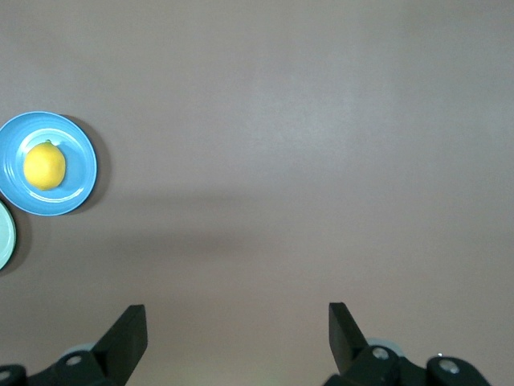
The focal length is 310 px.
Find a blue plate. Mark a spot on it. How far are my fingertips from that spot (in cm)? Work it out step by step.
Where the fingertips would meet: pixel (238, 307), depth ≈ 16.4 cm
Blue plate: pixel (29, 129), depth ≈ 58.7 cm
Ahead = object depth − fingertip depth = 58.7 − 16.4 = 42.3 cm
Right of the fingertips ≈ -42.7 cm
Down from the fingertips ≈ -18.4 cm
Distance = √(ahead² + right² + down²) = √(42.3² + (-42.7)² + (-18.4)²) = 62.9 cm
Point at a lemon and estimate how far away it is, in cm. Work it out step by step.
Location: (45, 162)
Edge pixels: (29, 182), (60, 151)
Size in pixels = √((60 − 29)² + (182 − 151)²) = 44 px
Actual size ≈ 7.6 cm
Depth = focal length × actual size / size in pixels = 310 × 7.6 / 44 = 53.5 cm
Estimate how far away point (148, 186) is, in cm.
61.7
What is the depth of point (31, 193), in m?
0.60
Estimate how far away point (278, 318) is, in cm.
65.6
